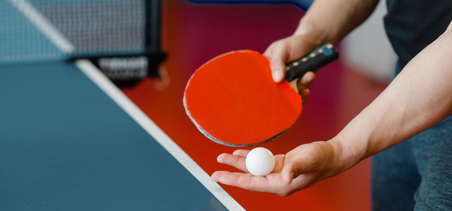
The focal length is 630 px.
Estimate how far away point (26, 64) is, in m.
1.344
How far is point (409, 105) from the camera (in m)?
0.761
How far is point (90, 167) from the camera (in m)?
0.895
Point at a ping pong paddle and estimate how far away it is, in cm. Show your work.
Location: (248, 96)
Endpoints: (188, 115), (336, 58)
Span in the image = √((336 - 188)² + (115 - 58)²) = 159 px
Real span ≈ 23.6 cm
Depth = focal length × real span / span in the image = 630 × 23.6 / 159 = 93.5 cm
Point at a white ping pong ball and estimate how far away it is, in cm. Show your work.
Location: (260, 162)
Endpoints: (245, 160), (274, 163)
Span in the image = √((274 - 245)² + (163 - 160)²) = 29 px
Real span ≈ 3.9 cm
Depth = focal length × real span / span in the image = 630 × 3.9 / 29 = 84.7 cm
